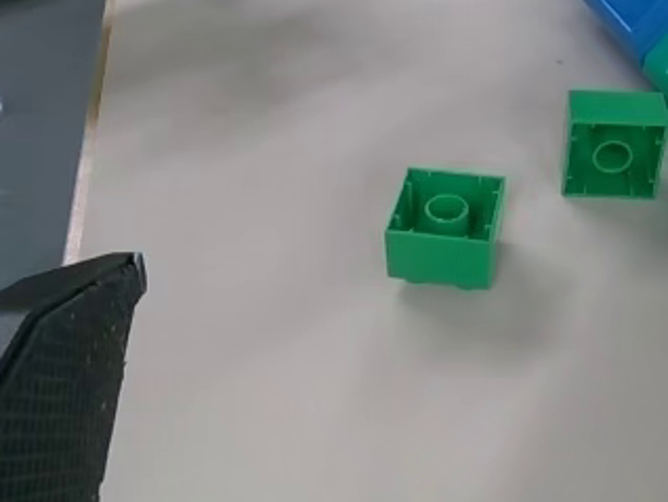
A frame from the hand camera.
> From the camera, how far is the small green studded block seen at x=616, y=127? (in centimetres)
27.7
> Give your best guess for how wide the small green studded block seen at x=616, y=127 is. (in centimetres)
3.2
